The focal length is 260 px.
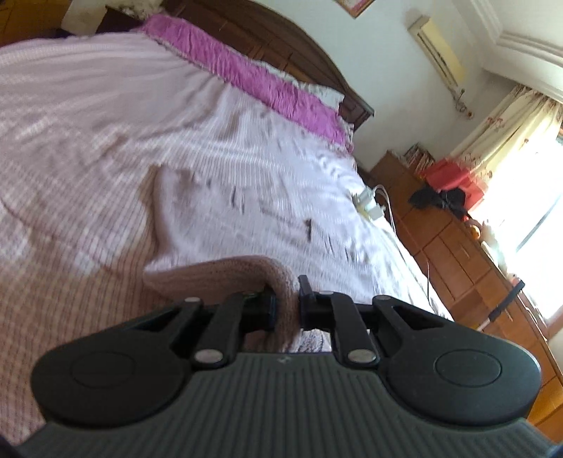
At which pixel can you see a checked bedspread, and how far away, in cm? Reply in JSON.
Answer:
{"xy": [88, 148], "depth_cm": 27.1}

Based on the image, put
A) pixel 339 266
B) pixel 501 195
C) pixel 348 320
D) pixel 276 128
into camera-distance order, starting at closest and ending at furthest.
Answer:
1. pixel 348 320
2. pixel 339 266
3. pixel 276 128
4. pixel 501 195

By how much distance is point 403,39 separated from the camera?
1897mm

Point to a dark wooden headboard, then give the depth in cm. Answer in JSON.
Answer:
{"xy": [291, 46], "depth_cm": 182.5}

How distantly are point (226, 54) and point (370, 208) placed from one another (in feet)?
3.889

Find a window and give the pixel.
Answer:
(538, 218)

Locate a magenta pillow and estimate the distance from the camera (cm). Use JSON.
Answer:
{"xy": [253, 81], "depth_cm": 143.2}

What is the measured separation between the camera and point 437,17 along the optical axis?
1711 millimetres

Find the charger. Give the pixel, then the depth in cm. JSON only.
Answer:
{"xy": [369, 206], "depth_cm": 110.5}

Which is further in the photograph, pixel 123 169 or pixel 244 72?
pixel 244 72

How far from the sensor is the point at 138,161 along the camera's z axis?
32.7cm

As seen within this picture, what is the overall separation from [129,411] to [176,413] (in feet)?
0.035

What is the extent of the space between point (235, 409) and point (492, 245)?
2.179 m

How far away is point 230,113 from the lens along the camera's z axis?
85.5cm

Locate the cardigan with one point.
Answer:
[225, 275]

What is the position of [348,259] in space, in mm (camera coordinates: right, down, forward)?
(140, 94, 559)

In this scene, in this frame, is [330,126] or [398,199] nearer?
[330,126]

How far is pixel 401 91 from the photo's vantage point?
2236 mm

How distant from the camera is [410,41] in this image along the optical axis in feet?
6.254

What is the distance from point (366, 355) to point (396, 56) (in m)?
2.713

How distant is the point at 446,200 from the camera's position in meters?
1.848

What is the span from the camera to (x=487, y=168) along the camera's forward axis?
1.740 metres

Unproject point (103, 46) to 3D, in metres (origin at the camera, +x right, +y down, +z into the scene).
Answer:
(-0.593, -0.556, 0.562)
